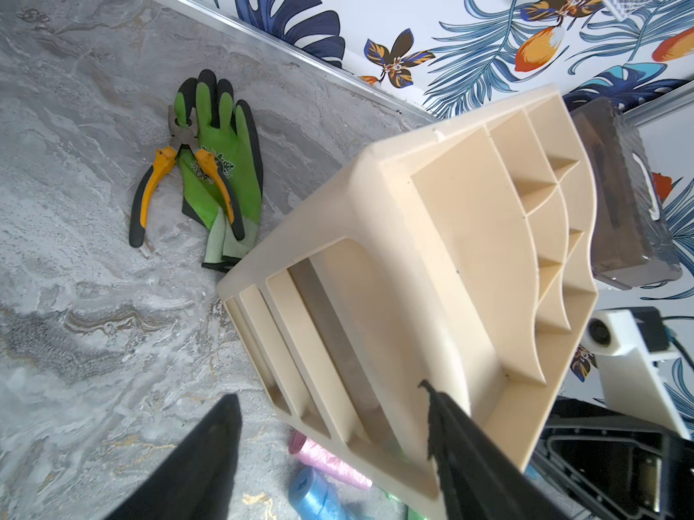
the green glove at (220, 158) range from camera:
34.2 centimeters
viewer distance to the spot at pixel (654, 498):
20.0 centimeters
the green glove at (220, 158) / the spot at pixel (654, 498) distance:
45.7 centimeters
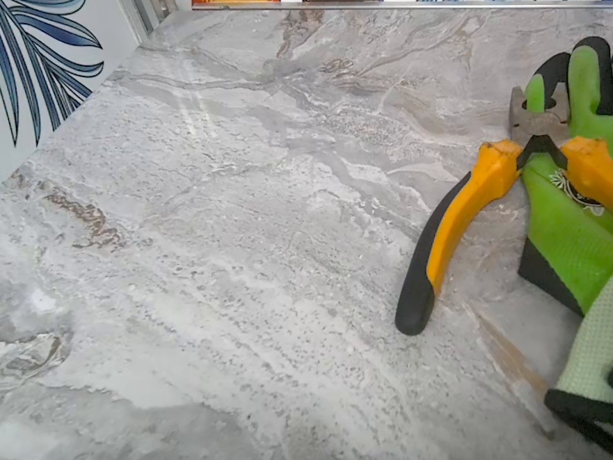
the spot at pixel (115, 447) range from camera:
17.7 centimeters
viewer distance to the spot at pixel (373, 102):
29.5 centimeters
the spot at pixel (206, 407) / the spot at pixel (373, 102) distance:
19.6 centimeters
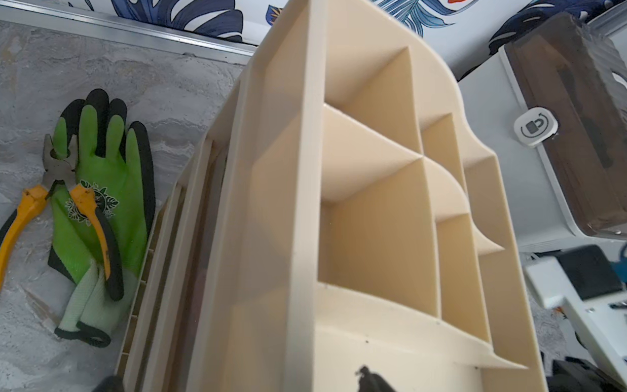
the spot at pixel (452, 245) range from camera:
18.8 centimeters
viewer distance to the spot at pixel (141, 59):
38.9 centimeters
the green work glove at (107, 188) / the spot at pixel (141, 59) distance:
17.4 centimeters
